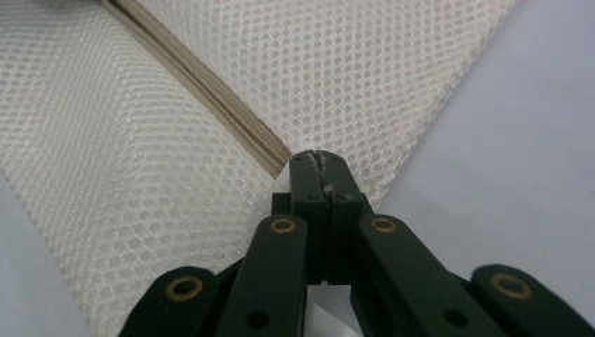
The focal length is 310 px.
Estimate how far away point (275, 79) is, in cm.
11.1
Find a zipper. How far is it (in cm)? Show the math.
Location: (211, 91)
Edge pixels: (187, 89), (208, 68)
Size in the image = √((208 − 187)² + (89 − 68)²) = 30 px
Actual size ≈ 1.2 cm
Depth = focal length × actual size ÷ size in the image = 310 × 1.2 ÷ 30 = 12.4 cm
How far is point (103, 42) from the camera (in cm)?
13.0
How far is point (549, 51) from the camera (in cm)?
12.4
